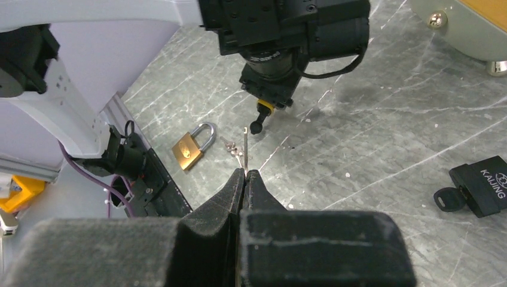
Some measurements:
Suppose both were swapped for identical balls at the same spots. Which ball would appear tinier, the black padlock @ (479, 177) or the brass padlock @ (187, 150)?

The brass padlock.

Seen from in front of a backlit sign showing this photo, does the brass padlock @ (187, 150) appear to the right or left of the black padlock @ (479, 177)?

Left.

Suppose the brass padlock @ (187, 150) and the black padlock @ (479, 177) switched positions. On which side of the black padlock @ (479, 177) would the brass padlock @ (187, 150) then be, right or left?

Right.

